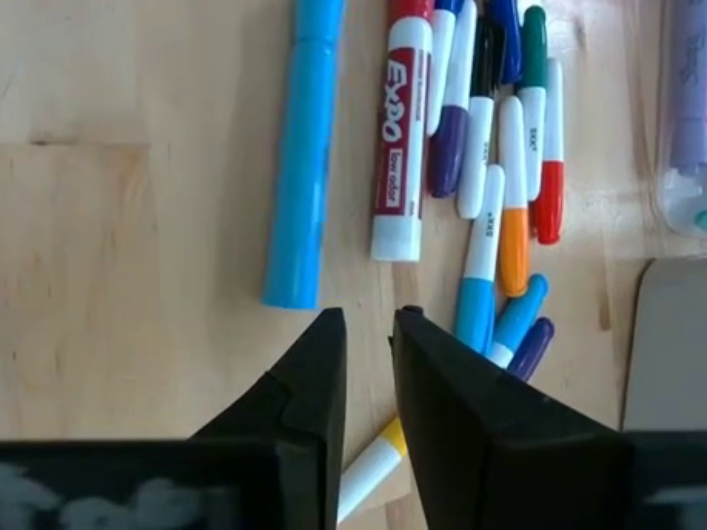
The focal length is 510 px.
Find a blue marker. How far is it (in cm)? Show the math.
Position in the image: (299, 196)
Opposite edges: (282, 138), (328, 143)
Size in pixels = √((328 − 282)² + (143 − 138)²) = 46 px
Actual size ≈ 1.5 cm
Depth = focal length × actual size ÷ size in pixels = 510 × 1.5 ÷ 46 = 16.6 cm
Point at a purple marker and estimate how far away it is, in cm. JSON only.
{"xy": [687, 68], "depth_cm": 27.7}
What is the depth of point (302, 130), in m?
0.168
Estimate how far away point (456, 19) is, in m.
0.205
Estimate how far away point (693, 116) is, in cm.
27.5
